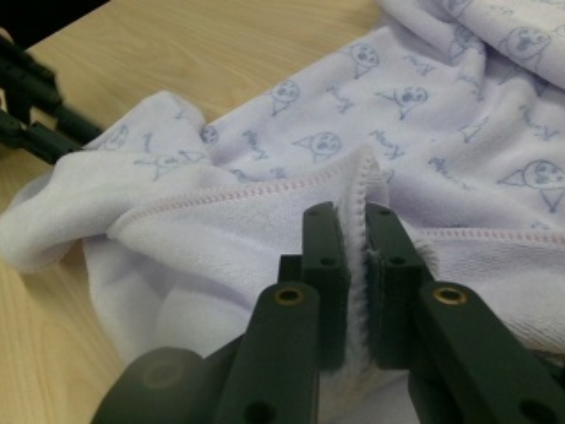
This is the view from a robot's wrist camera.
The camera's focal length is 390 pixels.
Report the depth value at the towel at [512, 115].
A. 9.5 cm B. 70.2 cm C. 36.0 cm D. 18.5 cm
D
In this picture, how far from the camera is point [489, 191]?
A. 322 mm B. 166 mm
B
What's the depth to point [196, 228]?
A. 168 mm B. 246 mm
A
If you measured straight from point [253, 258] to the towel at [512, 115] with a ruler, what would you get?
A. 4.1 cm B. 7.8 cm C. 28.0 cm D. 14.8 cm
D
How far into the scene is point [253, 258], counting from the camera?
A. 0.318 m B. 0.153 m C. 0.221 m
B
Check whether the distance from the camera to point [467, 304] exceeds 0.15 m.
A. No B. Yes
A
